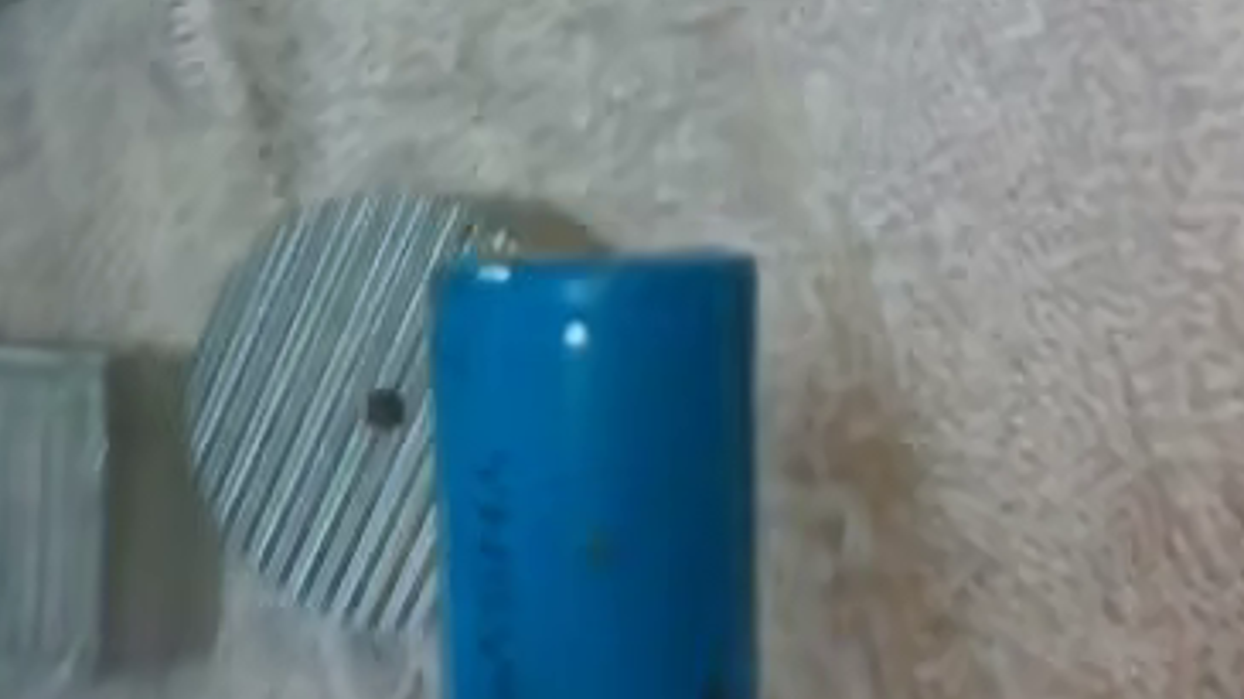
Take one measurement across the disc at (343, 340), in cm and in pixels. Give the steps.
Physical size ≈ 4.7 cm
Edge pixels: (288, 599), (375, 196)
Apparent size = √((375 - 288)² + (599 - 196)²) = 412 px
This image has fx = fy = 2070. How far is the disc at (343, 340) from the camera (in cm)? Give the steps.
Depth = focal length · physical size / apparent size = 2070 · 4.7 / 412 = 23.6 cm
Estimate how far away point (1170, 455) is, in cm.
22.2
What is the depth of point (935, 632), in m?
0.233
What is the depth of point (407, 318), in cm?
22.5
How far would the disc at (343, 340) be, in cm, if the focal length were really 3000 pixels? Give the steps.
Depth = focal length · physical size / apparent size = 3000 · 4.7 / 412 = 34.2 cm
